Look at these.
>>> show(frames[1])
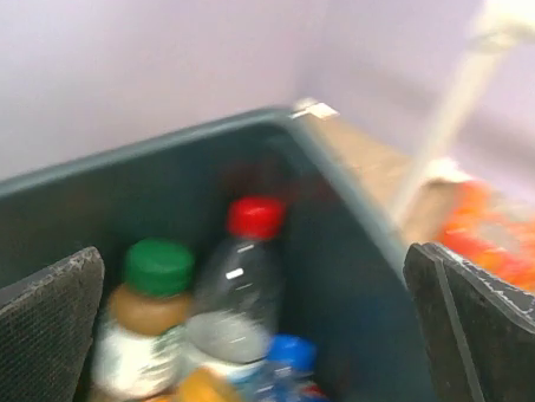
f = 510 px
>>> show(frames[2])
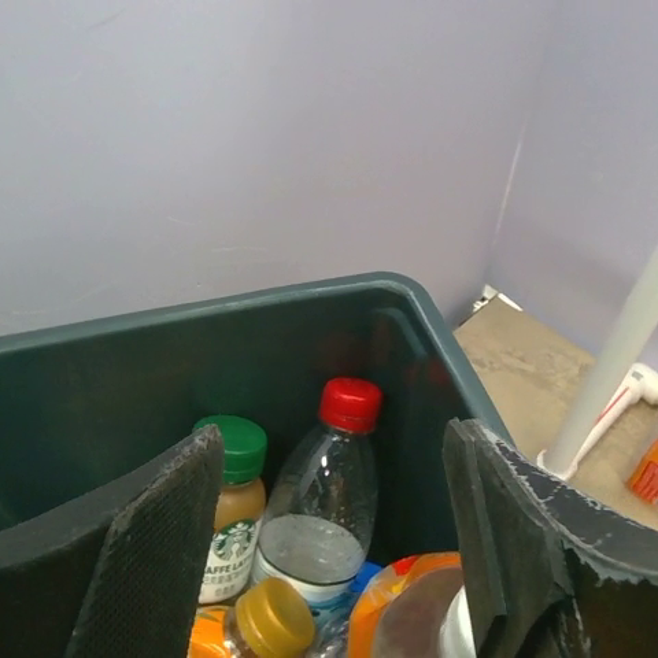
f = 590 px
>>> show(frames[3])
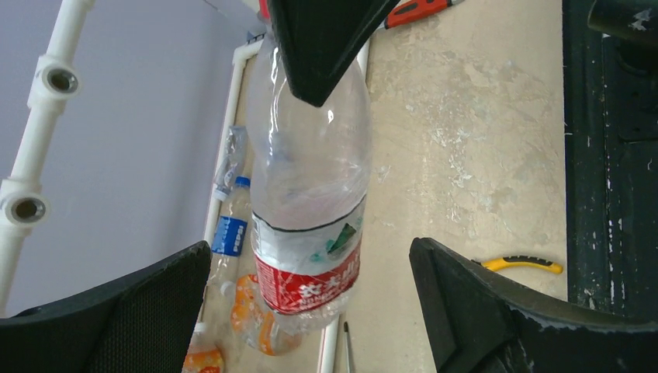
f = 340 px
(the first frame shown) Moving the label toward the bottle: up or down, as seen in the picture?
Up.

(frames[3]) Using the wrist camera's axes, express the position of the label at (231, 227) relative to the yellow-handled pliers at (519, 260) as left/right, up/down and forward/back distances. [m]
0.427 metres to the left, 0.005 metres up and 0.297 metres forward.

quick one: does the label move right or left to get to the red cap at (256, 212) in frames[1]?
Right.

